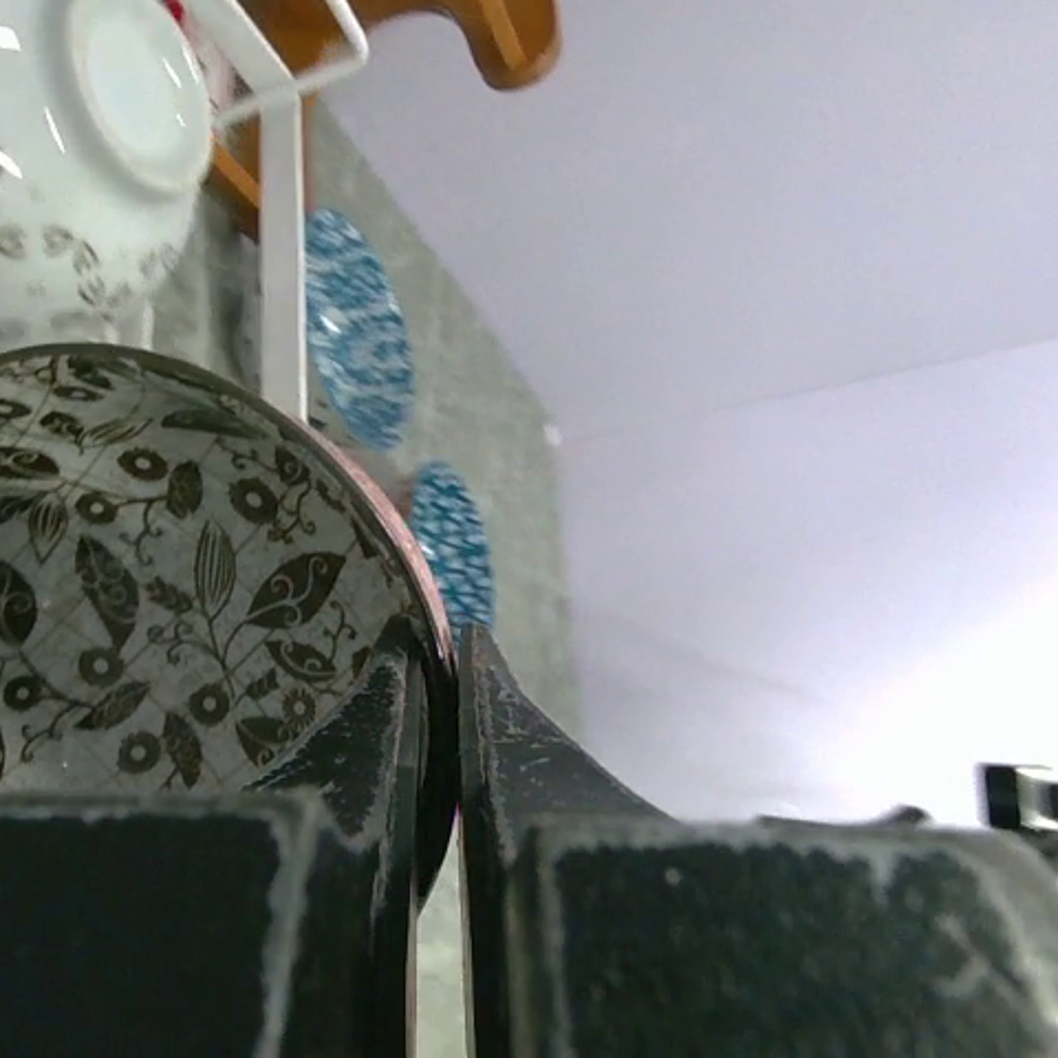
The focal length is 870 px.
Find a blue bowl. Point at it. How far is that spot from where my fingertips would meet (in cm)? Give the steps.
Where the fingertips would meet: pixel (461, 644), depth ~ 14.9 cm
Blue bowl: pixel (360, 347), depth ~ 47.2 cm
Forward = object depth - fingertip depth = 47.2 - 14.9 = 32.3 cm
Right of the fingertips ~ -5.3 cm
Down from the fingertips ~ -12.1 cm
Straight-line distance = sqrt(forward**2 + right**2 + down**2) = sqrt(32.3**2 + (-5.3)**2 + (-12.1)**2) = 34.9 cm
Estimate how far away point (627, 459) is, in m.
1.034
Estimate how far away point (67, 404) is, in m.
0.151
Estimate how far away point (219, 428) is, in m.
0.157
